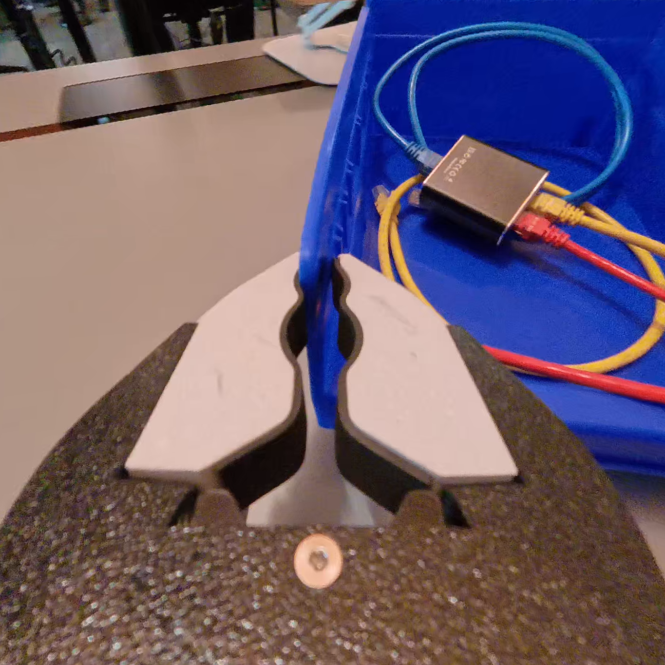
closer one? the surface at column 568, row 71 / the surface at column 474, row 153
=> The surface at column 474, row 153
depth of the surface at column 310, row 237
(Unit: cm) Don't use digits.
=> Twelve centimetres
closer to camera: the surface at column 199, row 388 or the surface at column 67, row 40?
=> The surface at column 199, row 388
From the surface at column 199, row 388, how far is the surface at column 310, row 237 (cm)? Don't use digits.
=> Six centimetres
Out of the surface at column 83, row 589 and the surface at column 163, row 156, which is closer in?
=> The surface at column 83, row 589
